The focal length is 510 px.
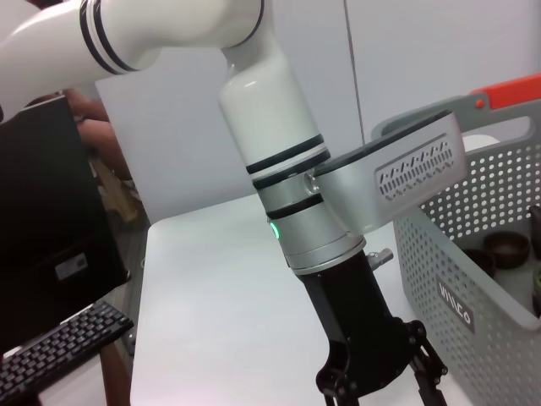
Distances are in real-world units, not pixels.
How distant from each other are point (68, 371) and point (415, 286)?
2.150 ft

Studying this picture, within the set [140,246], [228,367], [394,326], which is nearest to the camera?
[394,326]

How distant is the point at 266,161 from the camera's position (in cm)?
34.5

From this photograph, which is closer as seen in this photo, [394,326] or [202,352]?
[394,326]

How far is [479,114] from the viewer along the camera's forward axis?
521mm

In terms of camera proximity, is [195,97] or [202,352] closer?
[202,352]

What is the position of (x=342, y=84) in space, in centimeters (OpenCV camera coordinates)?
(10.8, -19.7, 82.7)

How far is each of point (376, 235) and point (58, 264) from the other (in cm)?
50.7

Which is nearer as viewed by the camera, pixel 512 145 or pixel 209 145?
pixel 512 145

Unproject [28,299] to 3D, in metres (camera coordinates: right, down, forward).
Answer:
(-0.393, 0.147, 0.821)

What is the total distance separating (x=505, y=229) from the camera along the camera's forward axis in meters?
0.589

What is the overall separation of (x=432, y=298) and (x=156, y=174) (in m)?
0.539

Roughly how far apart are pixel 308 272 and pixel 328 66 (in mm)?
536

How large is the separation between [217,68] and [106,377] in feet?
1.768

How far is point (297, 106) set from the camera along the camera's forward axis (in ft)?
1.143

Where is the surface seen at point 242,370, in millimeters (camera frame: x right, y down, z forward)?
(-34, 166, 520)

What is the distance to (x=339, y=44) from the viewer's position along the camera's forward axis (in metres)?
0.798

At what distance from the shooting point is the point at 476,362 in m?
0.385

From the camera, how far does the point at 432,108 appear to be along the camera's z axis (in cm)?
50.5

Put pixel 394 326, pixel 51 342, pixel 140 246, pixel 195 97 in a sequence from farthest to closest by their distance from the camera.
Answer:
pixel 140 246 > pixel 51 342 > pixel 195 97 > pixel 394 326

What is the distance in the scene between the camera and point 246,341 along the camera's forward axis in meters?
0.556

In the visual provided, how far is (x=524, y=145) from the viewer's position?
0.546 meters

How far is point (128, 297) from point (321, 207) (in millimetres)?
1782
